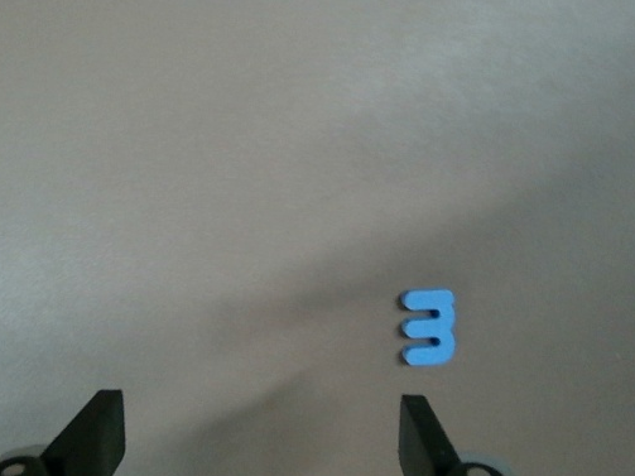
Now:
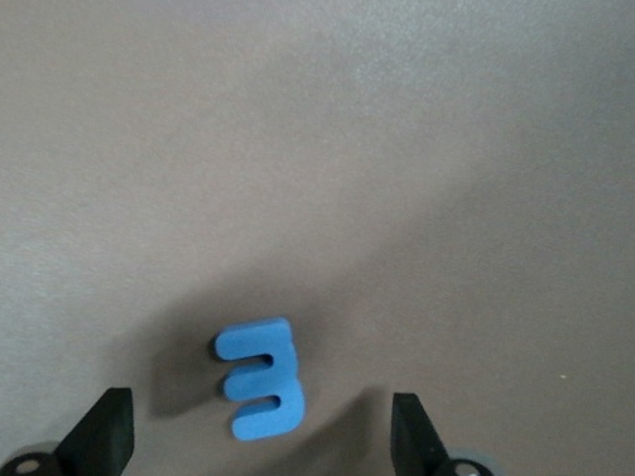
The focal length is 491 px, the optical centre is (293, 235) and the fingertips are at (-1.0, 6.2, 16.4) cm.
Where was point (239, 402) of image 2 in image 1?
[412, 339]
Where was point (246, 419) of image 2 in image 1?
[415, 351]
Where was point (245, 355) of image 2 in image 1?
[421, 308]
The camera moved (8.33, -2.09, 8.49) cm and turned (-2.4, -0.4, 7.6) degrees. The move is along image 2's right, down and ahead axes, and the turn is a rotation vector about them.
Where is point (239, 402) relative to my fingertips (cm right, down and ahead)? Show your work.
In image 1: (412, 339)
Lens distortion: small
With the camera's turn undone = (412, 339) rotated by (2.4, 0.4, -7.6) degrees = (426, 301)
Disparity in x = 426 - 239 = 187 px
Pixels from centre = 426 - 293 = 133 px
Depth = (focal length * move right - pixels from centre * move ahead) / disparity = (491 * 8.33 - 133 * 8.49) / 187 = (4090.03 - 1129.17) / 187 = 2960.86 / 187 = 15.8 cm
Right of the camera = (x - centre x) * depth / focal length = (239 - 293) * 15.8 / 491 = -1.7 cm
Down from the camera = (y - centre y) * depth / focal length = (402 - 235) * 15.8 / 491 = 5.4 cm
From the fingertips = (right, down, depth) - fingertips = (-1.7, 5.4, 15.8) - (-1.0, 6.2, 16.4) = (-0.7, -0.8, -0.6) cm
Between the fingers? yes
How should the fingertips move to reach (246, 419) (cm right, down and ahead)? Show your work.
In image 1: (415, 351)
Lens distortion: small
With the camera's turn undone = (415, 351) rotated by (2.4, 0.4, -7.6) degrees = (430, 313)
Disparity in x = 430 - 246 = 184 px
Pixels from centre = 430 - 293 = 137 px
Depth = (focal length * move right - pixels from centre * move ahead) / disparity = (491 * 8.33 - 137 * 8.49) / 184 = (4090.03 - 1163.13) / 184 = 2926.9 / 184 = 15.9 cm
Right of the camera = (x - centre x) * depth / focal length = (246 - 293) * 15.9 / 491 = -1.5 cm
Down from the camera = (y - centre y) * depth / focal length = (419 - 235) * 15.9 / 491 = 6.0 cm
From the fingertips = (right, down, depth) - fingertips = (-1.5, 6.0, 15.9) - (-1.0, 6.2, 16.4) = (-0.5, -0.2, -0.5) cm
Between the fingers? yes
